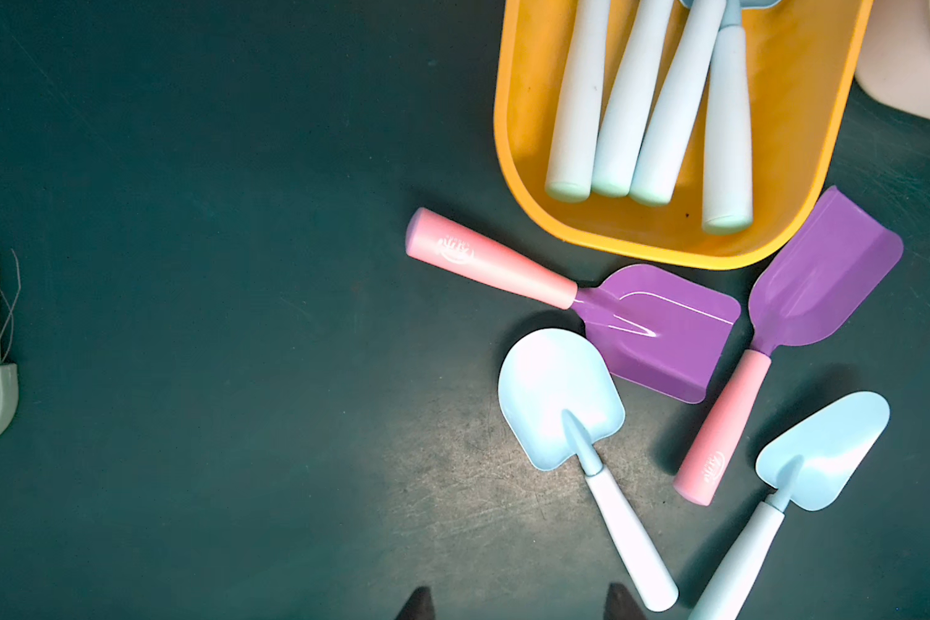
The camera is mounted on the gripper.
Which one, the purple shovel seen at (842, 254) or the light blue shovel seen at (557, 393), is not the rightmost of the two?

the light blue shovel

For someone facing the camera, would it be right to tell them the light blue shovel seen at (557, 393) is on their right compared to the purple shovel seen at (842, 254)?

yes

